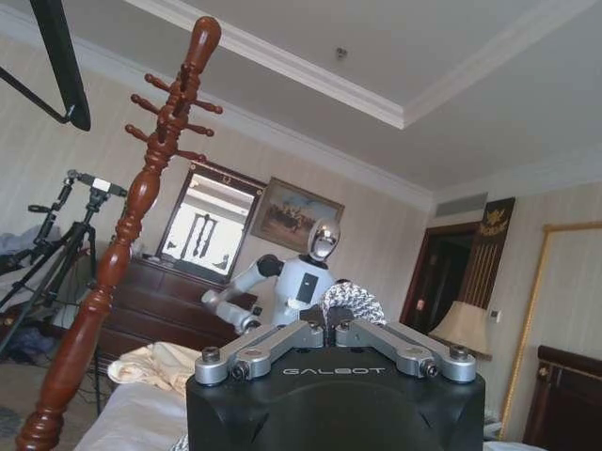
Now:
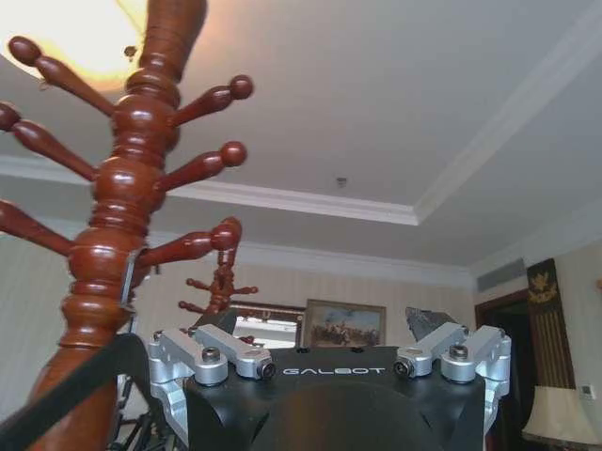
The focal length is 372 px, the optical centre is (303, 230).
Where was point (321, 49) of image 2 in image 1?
out of view
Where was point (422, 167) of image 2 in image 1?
[429, 61]
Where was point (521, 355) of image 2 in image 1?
[450, 281]
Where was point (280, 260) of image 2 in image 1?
[254, 131]
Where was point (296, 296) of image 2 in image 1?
[261, 170]
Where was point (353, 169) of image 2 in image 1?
[357, 42]
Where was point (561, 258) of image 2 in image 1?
[522, 199]
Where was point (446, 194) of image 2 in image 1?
[442, 99]
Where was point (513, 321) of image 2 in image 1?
[452, 250]
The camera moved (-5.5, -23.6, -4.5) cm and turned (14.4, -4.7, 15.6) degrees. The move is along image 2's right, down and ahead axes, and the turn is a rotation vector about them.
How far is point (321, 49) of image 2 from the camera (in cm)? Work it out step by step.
In image 1: out of view, so can't triangulate
Estimated depth ~ 167.6 cm
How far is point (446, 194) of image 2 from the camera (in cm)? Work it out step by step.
In image 1: (442, 99)
Lens distortion: small
Without the rotation = (442, 99) rotated by (-14.4, 4.7, -15.6) degrees = (440, 159)
Disparity in y = 159 - 194 = -35 px
Pixels from centre = 159 - 230 = -71 px
Depth = (focal length * move down - pixels from centre * move ahead) / disparity = (372 * (-23.6) - (-71) * (-4.5)) / (-35) = (-8779.2 - 319.5) / (-35) = -9098.7 / (-35) = 260.0 cm
